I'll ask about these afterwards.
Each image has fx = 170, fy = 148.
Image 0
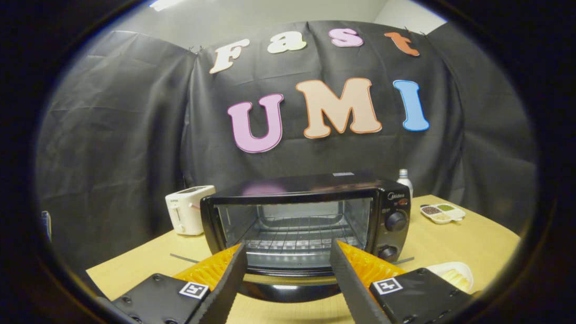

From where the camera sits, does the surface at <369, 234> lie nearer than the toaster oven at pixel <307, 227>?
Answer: Yes.
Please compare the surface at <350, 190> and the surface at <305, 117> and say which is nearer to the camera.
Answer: The surface at <350, 190>.
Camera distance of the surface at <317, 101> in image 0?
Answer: Approx. 71.0cm.
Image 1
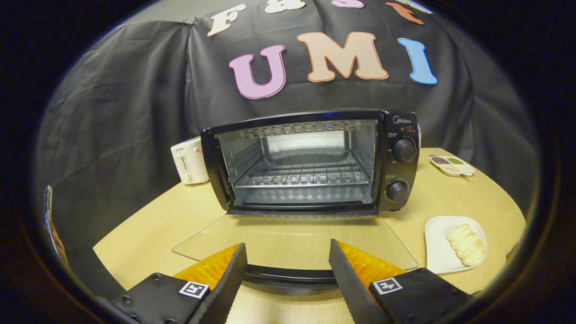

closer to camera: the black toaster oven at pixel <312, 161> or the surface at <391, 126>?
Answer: The surface at <391, 126>.
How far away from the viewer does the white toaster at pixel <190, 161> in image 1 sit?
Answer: Approx. 49.1cm.
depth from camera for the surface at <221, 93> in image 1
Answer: Approx. 77.1cm.
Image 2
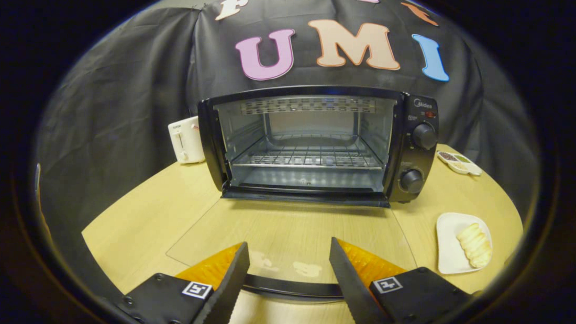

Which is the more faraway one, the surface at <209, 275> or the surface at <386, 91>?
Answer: The surface at <386, 91>.
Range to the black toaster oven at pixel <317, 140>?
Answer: Approx. 44.1cm.
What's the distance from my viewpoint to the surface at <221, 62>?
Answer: Approx. 67.5cm.
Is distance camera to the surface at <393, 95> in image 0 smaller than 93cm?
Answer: Yes.
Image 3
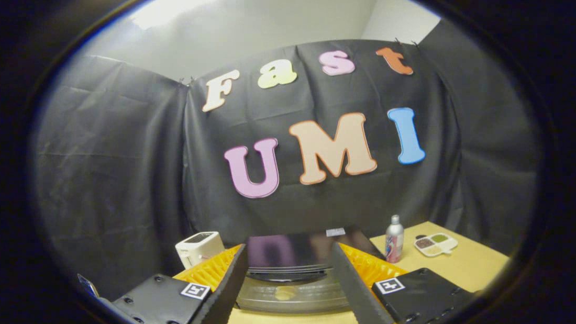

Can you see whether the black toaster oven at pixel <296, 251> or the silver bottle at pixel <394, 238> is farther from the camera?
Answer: The silver bottle.
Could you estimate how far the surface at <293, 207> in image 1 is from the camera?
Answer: Approx. 29.2cm.
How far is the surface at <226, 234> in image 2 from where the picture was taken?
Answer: Approx. 22.6cm.
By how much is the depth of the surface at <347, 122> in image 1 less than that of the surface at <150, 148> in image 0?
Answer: 43.1cm.
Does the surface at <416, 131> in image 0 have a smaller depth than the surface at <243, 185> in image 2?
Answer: No.
